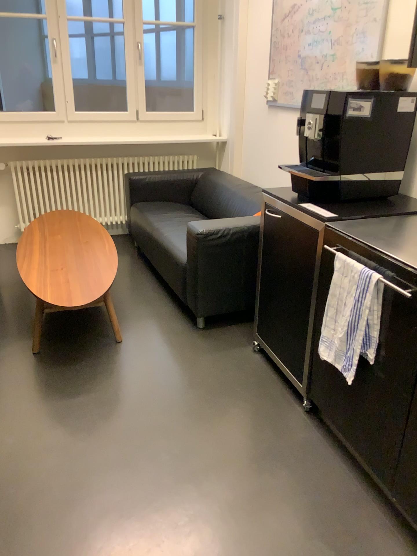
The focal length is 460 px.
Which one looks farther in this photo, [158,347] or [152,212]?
[152,212]

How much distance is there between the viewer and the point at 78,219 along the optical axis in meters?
3.45

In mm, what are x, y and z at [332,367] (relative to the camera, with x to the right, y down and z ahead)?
(480, 366, 1763)

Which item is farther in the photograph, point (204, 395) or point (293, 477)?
point (204, 395)

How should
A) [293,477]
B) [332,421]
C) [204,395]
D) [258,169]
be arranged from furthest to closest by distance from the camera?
1. [258,169]
2. [204,395]
3. [332,421]
4. [293,477]

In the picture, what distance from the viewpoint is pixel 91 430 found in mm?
1942

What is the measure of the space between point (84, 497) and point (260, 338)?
3.92ft

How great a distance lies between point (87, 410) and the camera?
2057 mm

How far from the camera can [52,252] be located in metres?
2.82

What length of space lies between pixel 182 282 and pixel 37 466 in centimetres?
134

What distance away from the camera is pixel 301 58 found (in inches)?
111

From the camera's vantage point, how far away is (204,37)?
4.07m

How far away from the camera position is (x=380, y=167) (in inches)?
76.9

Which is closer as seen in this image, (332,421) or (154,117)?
(332,421)

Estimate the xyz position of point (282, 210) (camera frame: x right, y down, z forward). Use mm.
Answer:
(336, -275, 2059)

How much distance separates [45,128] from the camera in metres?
3.95

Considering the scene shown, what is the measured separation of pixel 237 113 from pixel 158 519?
10.6 feet

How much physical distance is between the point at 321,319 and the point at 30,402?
1366 millimetres

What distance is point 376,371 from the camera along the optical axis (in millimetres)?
1542

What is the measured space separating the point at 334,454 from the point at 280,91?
7.66 ft

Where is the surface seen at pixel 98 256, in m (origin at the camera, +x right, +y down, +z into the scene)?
(-0.66, -0.09, 2.73)

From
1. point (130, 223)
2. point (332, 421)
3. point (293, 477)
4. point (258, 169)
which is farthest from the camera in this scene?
point (130, 223)

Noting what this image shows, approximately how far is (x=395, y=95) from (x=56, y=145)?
9.28 feet
